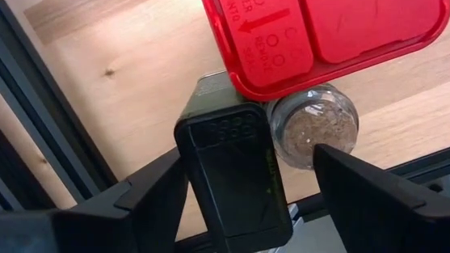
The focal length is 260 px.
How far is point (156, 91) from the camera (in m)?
0.167
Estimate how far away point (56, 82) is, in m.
0.169
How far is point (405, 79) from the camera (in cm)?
15.7
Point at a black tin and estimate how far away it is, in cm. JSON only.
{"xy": [231, 167], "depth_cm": 9.2}
